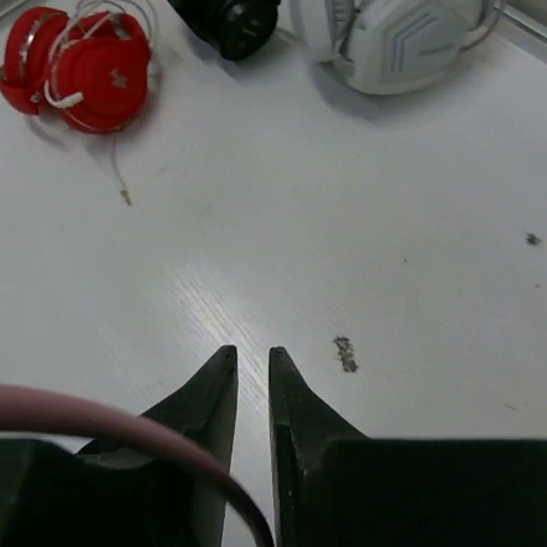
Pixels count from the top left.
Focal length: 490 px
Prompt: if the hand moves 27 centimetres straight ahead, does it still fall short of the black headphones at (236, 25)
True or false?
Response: True.

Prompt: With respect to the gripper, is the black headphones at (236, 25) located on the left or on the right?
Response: Left.

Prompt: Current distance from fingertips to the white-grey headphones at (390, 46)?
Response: 32.8 centimetres.

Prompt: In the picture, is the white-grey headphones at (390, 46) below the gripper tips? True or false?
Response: False.

